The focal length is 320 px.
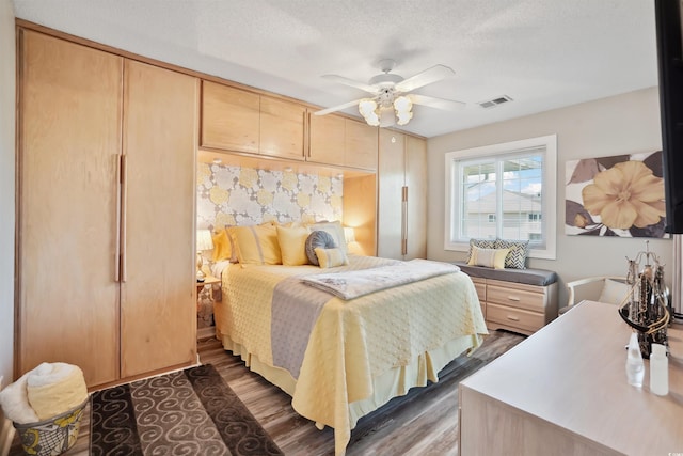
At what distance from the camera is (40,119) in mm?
2047

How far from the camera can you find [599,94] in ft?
10.2

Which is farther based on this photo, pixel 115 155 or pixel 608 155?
pixel 608 155

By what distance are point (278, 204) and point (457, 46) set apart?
2.38m

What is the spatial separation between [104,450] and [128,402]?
465 mm

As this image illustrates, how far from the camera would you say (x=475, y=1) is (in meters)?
1.79

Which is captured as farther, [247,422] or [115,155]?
[115,155]

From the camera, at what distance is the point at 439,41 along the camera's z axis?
2170 millimetres

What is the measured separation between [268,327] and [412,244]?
2.80 m

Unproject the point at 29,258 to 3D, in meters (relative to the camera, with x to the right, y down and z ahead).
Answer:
(-1.99, 0.20, 2.02)

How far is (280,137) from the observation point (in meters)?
3.17

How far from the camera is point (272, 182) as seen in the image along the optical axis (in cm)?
368

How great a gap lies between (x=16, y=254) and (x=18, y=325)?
44cm

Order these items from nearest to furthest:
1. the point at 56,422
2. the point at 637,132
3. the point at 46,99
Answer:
the point at 56,422 → the point at 46,99 → the point at 637,132

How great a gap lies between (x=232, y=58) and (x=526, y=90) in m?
2.66

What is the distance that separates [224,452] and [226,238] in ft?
6.22

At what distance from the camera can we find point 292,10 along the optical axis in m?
1.87

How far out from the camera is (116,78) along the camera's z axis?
2309 mm

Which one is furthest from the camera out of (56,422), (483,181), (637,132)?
(483,181)

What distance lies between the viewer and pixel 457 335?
2.51 meters

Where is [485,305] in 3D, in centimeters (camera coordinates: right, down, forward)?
(167, 91, 369)

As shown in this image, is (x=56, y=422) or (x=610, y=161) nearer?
(x=56, y=422)

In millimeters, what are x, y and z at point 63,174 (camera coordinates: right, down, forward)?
(-1862, -357, 2125)
